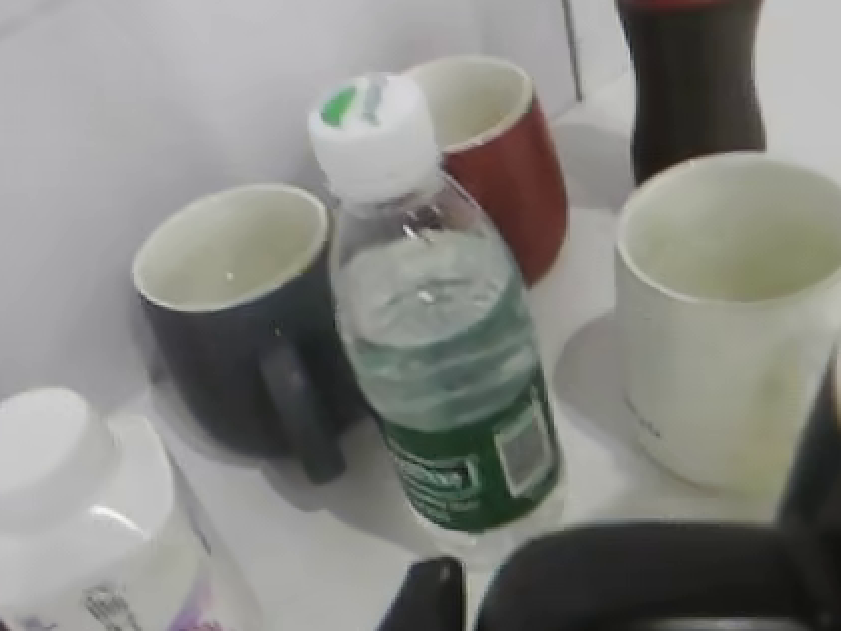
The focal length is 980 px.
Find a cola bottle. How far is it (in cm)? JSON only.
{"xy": [689, 23], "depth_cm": 39.5}
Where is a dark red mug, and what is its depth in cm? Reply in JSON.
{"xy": [498, 149], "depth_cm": 41.2}
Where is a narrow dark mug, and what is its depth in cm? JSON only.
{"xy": [237, 312], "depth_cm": 35.3}
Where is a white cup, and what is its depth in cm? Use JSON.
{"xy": [733, 312], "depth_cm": 30.2}
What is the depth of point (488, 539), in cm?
34.0
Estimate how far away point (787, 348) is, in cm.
30.8
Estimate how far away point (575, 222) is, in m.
0.487
